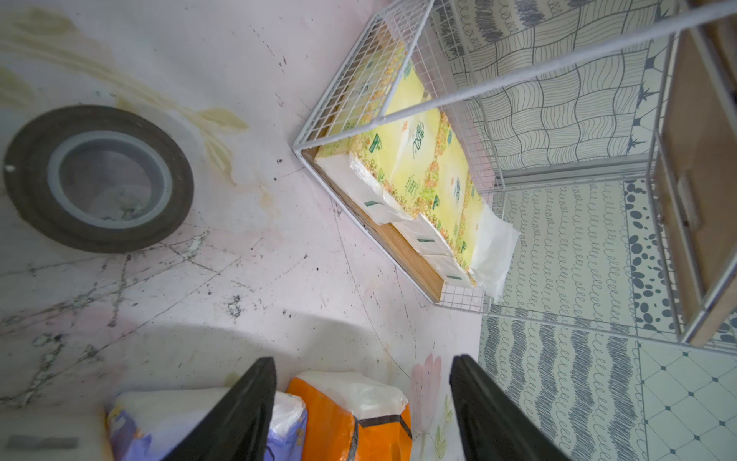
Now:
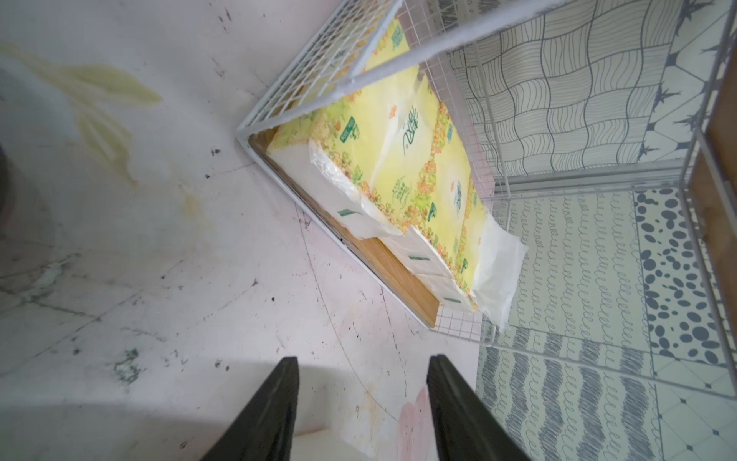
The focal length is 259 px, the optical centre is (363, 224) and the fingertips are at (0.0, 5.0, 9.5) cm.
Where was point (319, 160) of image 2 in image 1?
[355, 166]
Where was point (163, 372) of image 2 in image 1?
[253, 313]
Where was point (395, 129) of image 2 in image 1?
[406, 139]
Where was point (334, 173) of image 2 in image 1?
[365, 174]
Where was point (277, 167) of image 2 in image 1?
[320, 170]
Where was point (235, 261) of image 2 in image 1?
[293, 239]
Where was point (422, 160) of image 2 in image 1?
[427, 162]
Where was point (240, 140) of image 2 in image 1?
[296, 152]
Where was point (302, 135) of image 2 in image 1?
[343, 148]
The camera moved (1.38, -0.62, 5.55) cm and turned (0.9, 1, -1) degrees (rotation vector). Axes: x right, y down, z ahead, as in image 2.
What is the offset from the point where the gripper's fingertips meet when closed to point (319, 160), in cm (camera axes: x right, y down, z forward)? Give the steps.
Same point in image 1: (355, 166)
Lens distortion: small
With the camera's turn undone = (355, 166) rotated by (-0.9, -1, 1) degrees = (351, 170)
Shift in x = 351 - 319 = 32 px
Pixels from centre = 351 - 363 = -12 px
Depth = (focal length × move right - pixels from centre × move ahead) / shift = (259 × 1.38 - (-12) × 5.55) / 32 = (357.42 - (-66.6)) / 32 = 424.02 / 32 = 13.3 cm
Right of the camera ≈ -2.3 cm
Down from the camera ≈ -3.1 cm
From the fingertips = (right, down, depth) - fingertips = (-2.3, -3.1, 13.3) - (0.0, 5.0, 9.5) = (-2.3, -8.1, 3.8) cm
If I closed now, would that point be between the fingertips? no
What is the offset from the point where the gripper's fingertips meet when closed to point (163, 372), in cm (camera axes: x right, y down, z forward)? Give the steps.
Same point in image 1: (253, 313)
Lens distortion: small
With the camera's turn undone = (253, 313) rotated by (-0.9, -1, 1) degrees = (245, 316)
Shift in x = 245 - 163 = 82 px
Pixels from centre = 245 - 363 = -118 px
Depth = (focal length × move right - pixels from centre × move ahead) / shift = (259 × 1.38 - (-118) × 5.55) / 82 = (357.42 - (-654.9)) / 82 = 1012.32 / 82 = 12.3 cm
Right of the camera ≈ -9.6 cm
Down from the camera ≈ 6.6 cm
From the fingertips = (right, down, depth) - fingertips = (-9.6, 6.6, 12.3) - (0.0, 5.0, 9.5) = (-9.6, 1.6, 2.8) cm
If I closed now, would that point be between the fingertips? no
